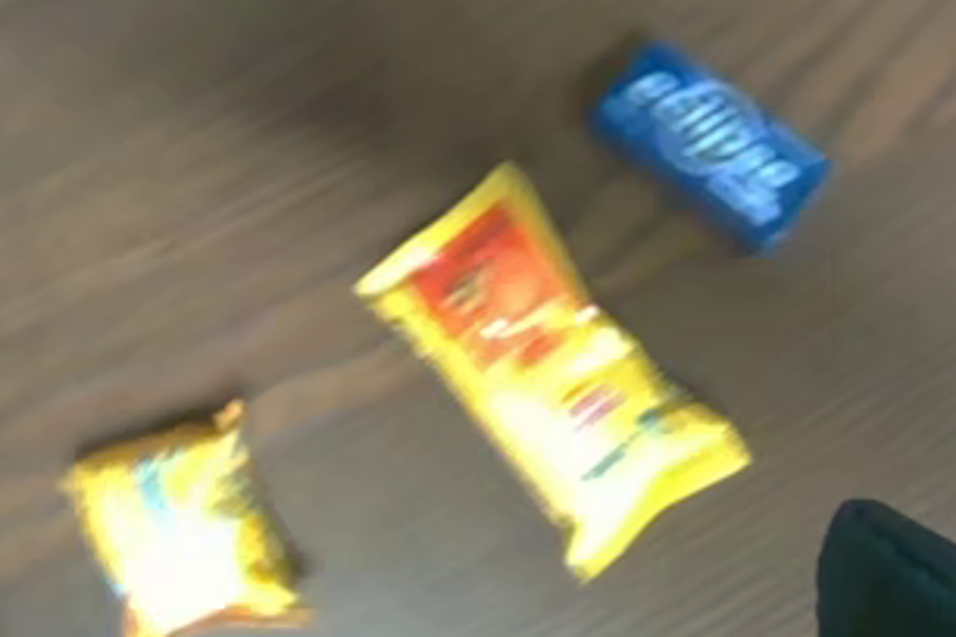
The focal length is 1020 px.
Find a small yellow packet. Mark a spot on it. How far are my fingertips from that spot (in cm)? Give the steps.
Where the fingertips would meet: pixel (363, 589), depth ≈ 9.5 cm
Small yellow packet: pixel (176, 523), depth ≈ 31.7 cm
Ahead = object depth - fingertip depth = 31.7 - 9.5 = 22.2 cm
Right of the fingertips ≈ -5.9 cm
Down from the fingertips ≈ 6.1 cm
Total distance = sqrt(ahead^2 + right^2 + down^2) = sqrt(22.2^2 + (-5.9)^2 + 6.1^2) = 23.8 cm
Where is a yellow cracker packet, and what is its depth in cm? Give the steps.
Pixel: (613, 441)
Edge pixels: (437, 222), (660, 508)
Apparent size = sqrt((660 - 437)^2 + (508 - 222)^2) = 363 px
Physical size ≈ 11.9 cm
Depth = focal length * physical size / apparent size = 1020 * 11.9 / 363 = 33.4 cm
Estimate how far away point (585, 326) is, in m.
0.339
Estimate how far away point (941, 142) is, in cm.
37.5
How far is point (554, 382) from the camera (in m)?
0.331
